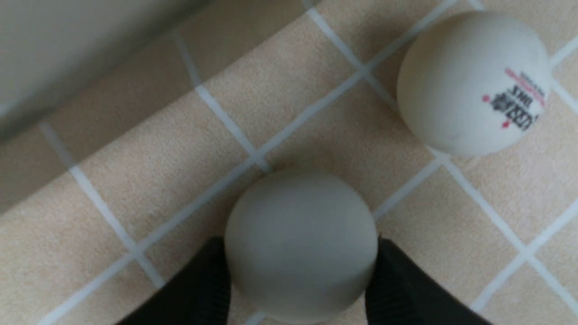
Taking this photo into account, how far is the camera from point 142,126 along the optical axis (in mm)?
138

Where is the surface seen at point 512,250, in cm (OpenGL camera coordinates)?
(7.5, -2.8, -13.9)

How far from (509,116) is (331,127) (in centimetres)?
5.5

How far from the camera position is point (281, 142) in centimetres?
14.2

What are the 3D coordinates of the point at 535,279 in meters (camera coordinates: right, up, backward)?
(0.082, -0.037, -0.137)

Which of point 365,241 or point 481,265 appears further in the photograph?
point 481,265

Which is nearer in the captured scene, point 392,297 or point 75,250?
point 392,297

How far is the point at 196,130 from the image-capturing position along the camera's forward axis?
14.0 cm

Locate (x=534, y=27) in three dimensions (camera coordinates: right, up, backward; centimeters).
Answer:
(9.6, 5.5, -16.1)

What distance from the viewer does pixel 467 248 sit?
13.8cm

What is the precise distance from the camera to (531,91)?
113 mm

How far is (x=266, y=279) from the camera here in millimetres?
98

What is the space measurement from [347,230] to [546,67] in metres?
0.073

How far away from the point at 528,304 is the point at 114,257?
0.135m

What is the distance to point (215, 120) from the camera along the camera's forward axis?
0.142 meters

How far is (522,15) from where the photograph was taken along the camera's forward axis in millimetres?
161

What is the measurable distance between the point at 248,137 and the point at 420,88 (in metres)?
0.058

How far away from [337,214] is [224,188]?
0.048 meters

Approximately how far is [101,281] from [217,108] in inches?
2.63

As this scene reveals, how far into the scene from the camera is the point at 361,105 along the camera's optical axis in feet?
0.483
